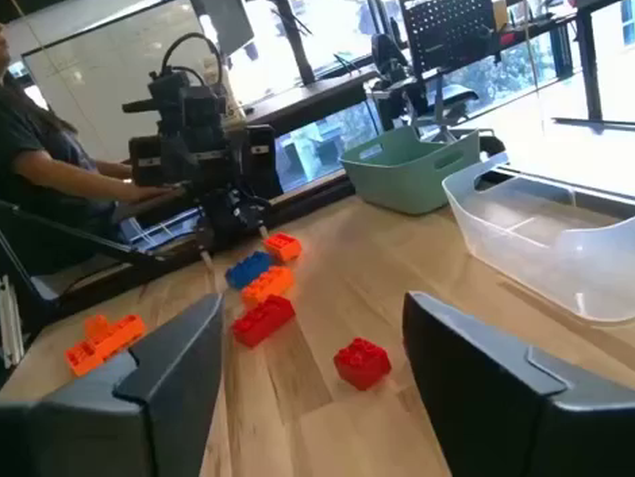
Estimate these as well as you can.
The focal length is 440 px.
Input: how far ahead along the gripper direction is the orange block @ (x=273, y=283)
(Unit: millimeters)
Output: Estimated 386 millimeters.
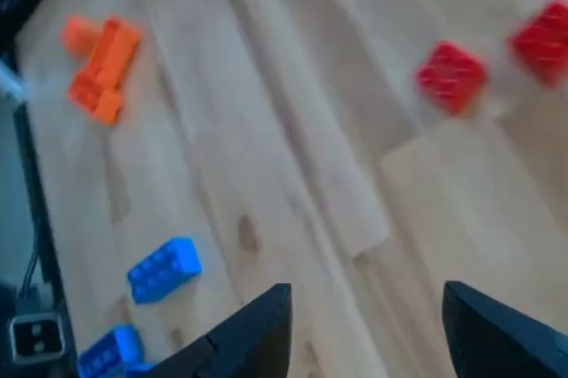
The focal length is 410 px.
Input: how far ahead along the gripper direction is the red block @ (x=449, y=76)
(Unit: millimeters)
Output: Estimated 161 millimeters.
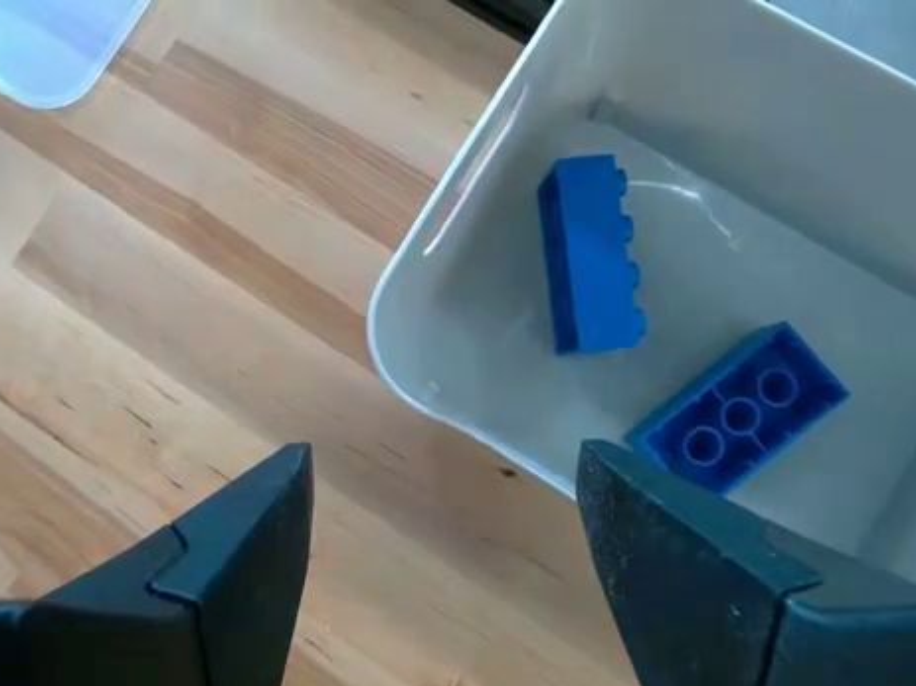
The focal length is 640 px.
Input: how far ahead along the gripper direction is the white bin @ (x=822, y=194)
(Unit: millimeters)
Output: Estimated 130 millimeters.
